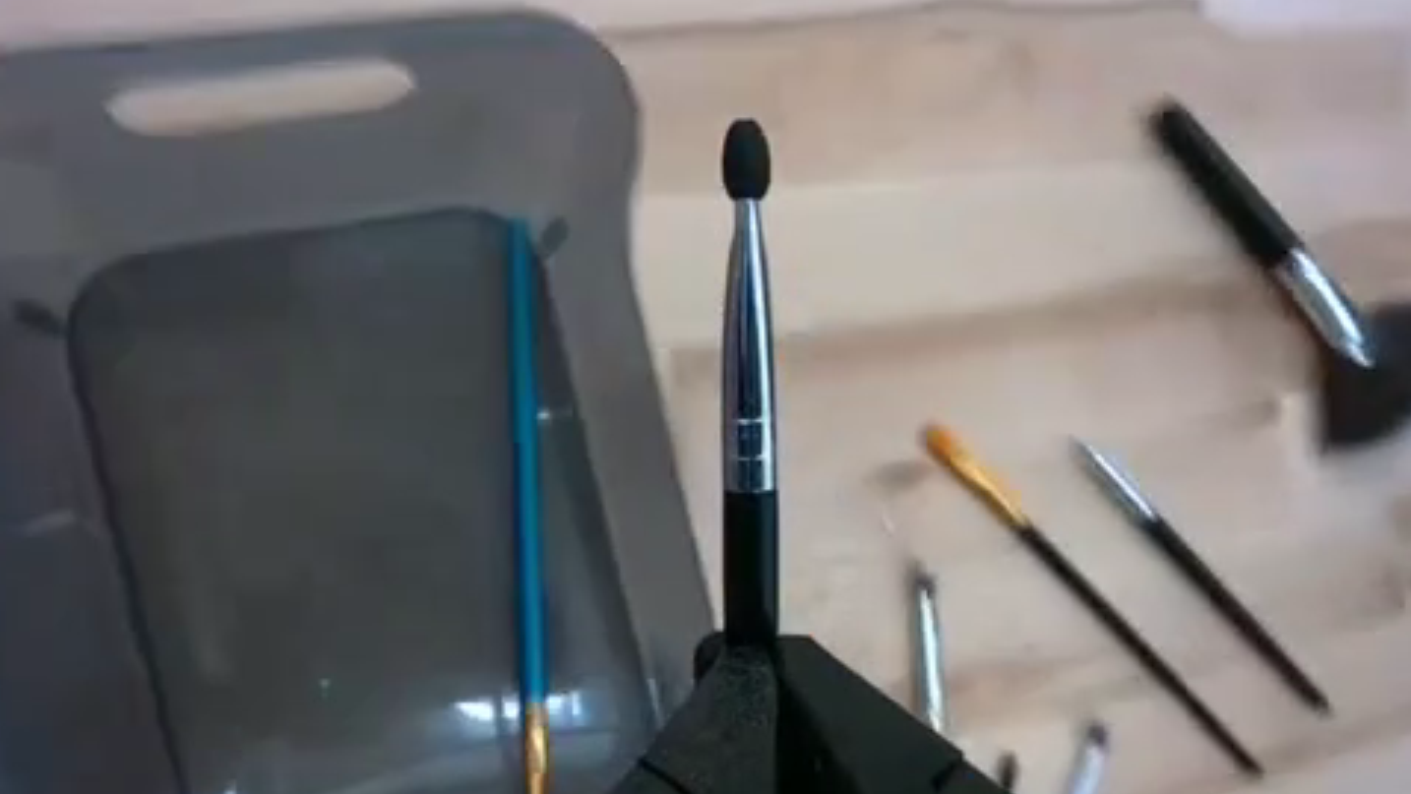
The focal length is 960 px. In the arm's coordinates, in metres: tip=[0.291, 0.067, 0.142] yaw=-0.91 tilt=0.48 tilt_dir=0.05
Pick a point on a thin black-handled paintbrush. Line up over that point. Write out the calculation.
Thin black-handled paintbrush: at (745, 385)
Spot straight below the gripper: (547, 604)
Gap right in the picture: about -0.003 m
Gap up in the picture: about 0.033 m
Picture right, in the arm's axes = (cos(yaw), sin(yaw)) = (cos(-0.91), sin(-0.91)) = (0.614, -0.790)
Picture up, in the arm's axes = (-sin(yaw), cos(yaw)) = (0.790, 0.614)
Move = gap right * picture right + gap up * picture up = -0.003 * (0.614, -0.790) + 0.033 * (0.790, 0.614) = (0.024, 0.023) m
Target = tip + move = (0.291, 0.067) + (0.024, 0.023) = (0.315, 0.090) m
Length of the move = sqrt(0.024^2 + 0.023^2) = 0.033 m
Lined up already (within 0.02 m)? 0.033 >= 0.02, so no
